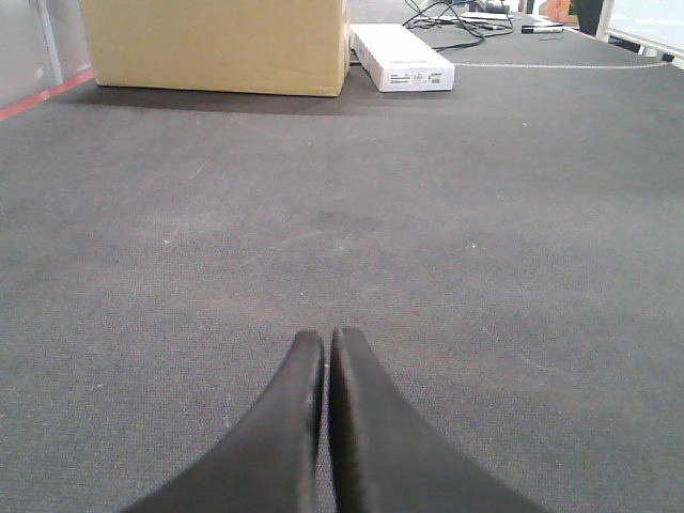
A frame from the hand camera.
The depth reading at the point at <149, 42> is 37.2 in.
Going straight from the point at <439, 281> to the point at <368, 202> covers 6.3 in.
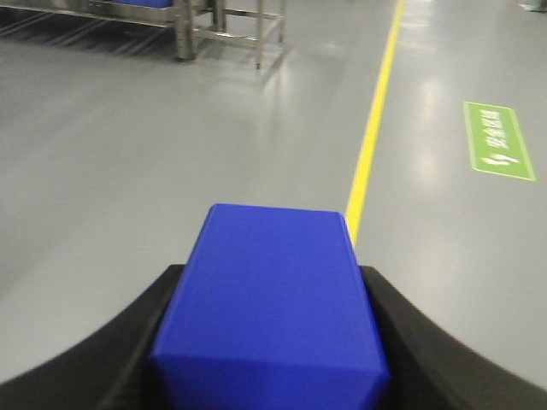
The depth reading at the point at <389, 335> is 3.5 in.
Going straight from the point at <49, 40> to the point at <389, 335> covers 140.7 in.
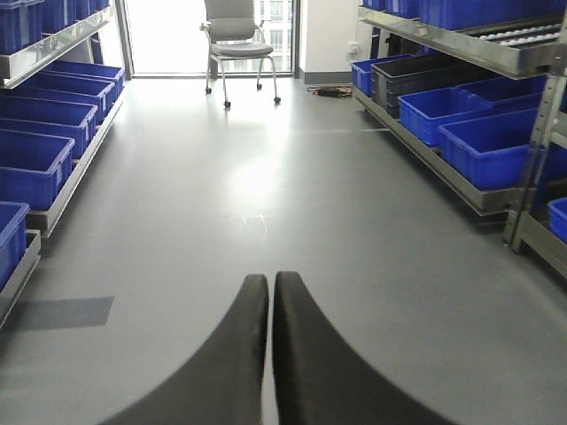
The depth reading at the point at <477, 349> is 51.6 in.
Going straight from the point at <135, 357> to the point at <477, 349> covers 39.9 in.
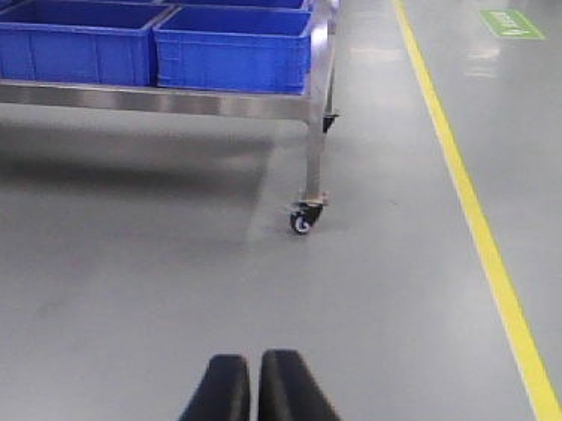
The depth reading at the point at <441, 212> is 87.9 in.
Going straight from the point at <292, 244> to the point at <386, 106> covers 48.3 in.
